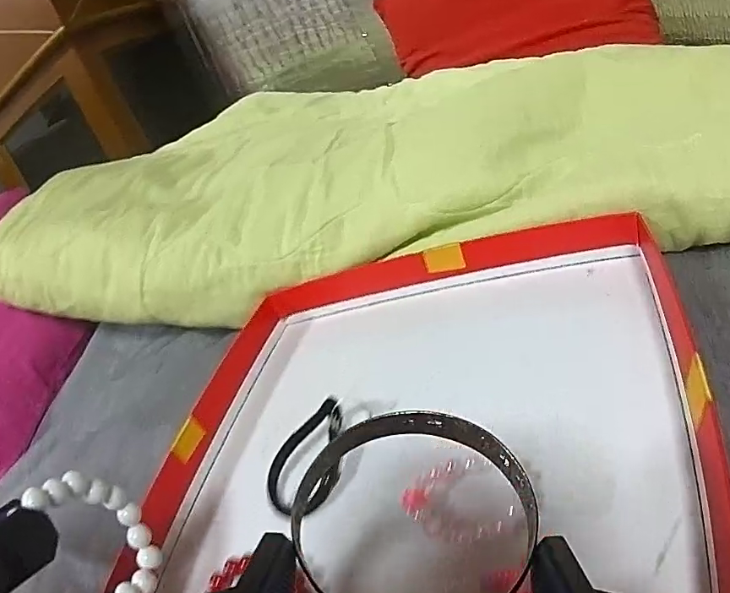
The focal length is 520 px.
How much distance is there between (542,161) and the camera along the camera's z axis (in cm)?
31.8

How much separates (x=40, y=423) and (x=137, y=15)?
2.605 ft

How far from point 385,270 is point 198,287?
14.7 centimetres

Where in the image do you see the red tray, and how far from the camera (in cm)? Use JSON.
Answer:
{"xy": [706, 437], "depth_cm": 15.2}

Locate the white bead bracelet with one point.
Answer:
(108, 557)

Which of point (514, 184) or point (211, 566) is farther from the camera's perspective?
point (514, 184)

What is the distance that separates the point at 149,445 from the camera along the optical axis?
339 mm

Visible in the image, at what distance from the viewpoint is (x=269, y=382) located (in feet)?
1.08

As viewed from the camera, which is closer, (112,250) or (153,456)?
(153,456)

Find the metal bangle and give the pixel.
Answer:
(416, 521)

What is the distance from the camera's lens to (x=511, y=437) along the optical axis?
0.21 metres

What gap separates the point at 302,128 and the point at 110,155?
0.55 meters

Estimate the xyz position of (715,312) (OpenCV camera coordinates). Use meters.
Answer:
(0.181, -0.001, 0.227)

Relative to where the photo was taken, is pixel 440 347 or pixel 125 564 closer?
pixel 125 564

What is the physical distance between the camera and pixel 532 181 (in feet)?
1.03

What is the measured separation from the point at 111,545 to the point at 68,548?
49 mm

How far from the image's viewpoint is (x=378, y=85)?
88.0 cm

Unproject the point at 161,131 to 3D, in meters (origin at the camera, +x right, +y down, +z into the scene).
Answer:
(-0.386, -0.330, 0.910)

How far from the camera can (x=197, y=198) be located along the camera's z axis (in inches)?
17.48

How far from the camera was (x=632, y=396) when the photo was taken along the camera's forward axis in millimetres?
202
